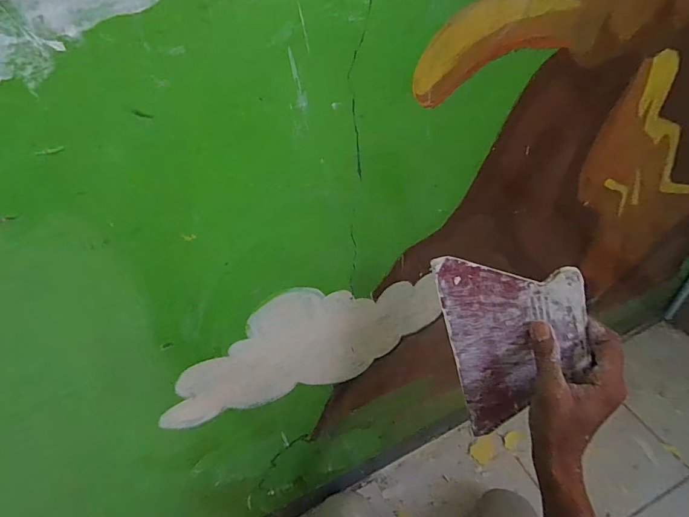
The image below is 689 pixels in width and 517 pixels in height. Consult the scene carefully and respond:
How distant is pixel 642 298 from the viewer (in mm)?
1060

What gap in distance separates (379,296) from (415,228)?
4.08 inches

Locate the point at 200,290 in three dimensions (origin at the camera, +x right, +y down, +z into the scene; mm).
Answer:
(-142, 31, 410)

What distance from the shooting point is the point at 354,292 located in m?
0.52

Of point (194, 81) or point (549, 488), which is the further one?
point (549, 488)

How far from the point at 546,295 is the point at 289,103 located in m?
0.30

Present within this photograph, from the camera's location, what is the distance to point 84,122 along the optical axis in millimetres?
280

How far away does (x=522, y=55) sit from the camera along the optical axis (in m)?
0.40

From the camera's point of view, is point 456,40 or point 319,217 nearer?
point 456,40

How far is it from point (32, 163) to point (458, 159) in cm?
37.8

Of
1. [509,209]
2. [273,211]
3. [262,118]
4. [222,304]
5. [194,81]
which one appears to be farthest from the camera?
[509,209]

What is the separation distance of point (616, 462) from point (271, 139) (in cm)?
101.6

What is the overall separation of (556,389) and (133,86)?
0.42 m

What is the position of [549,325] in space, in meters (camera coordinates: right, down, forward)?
(0.198, 0.065, 0.401)

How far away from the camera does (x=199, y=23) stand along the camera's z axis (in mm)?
273

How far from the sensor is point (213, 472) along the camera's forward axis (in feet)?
2.17

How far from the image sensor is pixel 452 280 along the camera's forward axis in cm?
40.5

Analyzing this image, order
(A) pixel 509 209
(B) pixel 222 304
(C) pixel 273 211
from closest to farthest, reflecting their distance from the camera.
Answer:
(C) pixel 273 211, (B) pixel 222 304, (A) pixel 509 209

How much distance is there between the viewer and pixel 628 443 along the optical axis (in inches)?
36.51

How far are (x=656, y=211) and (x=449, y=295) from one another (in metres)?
0.68

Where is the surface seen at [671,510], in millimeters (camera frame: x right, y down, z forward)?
(677, 521, 858)

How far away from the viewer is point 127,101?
284 mm
